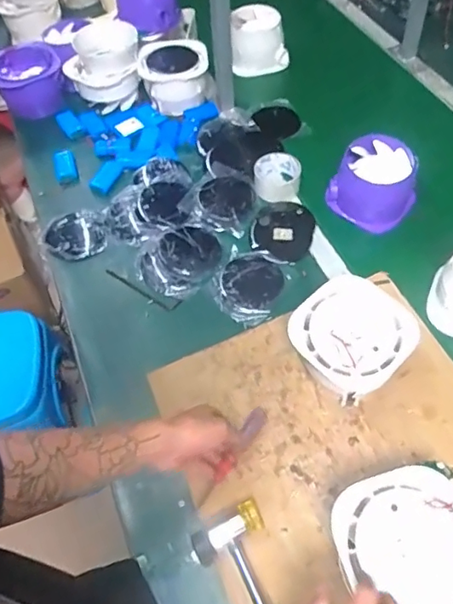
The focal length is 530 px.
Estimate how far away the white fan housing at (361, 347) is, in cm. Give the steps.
Endpoints: (311, 295), (392, 376)
True size: about 15.2 cm
Size in pixels = sqrt((392 - 311)^2 + (376 - 295)^2) = 115 px
Depth = focal length * true size / size in pixels = 530 * 15.2 / 115 = 70.1 cm
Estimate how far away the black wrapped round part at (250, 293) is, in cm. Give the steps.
Endpoints: (250, 252), (250, 325)
True size: about 11.5 cm
Size in pixels = 325 - 252 = 73 px
Depth = focal length * true size / size in pixels = 530 * 11.5 / 73 = 83.5 cm
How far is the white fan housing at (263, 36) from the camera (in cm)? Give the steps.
Endpoints: (257, 3), (257, 77)
True size: about 17.1 cm
Size in pixels = 77 - 3 = 74 px
Depth = focal length * true size / size in pixels = 530 * 17.1 / 74 = 122.5 cm
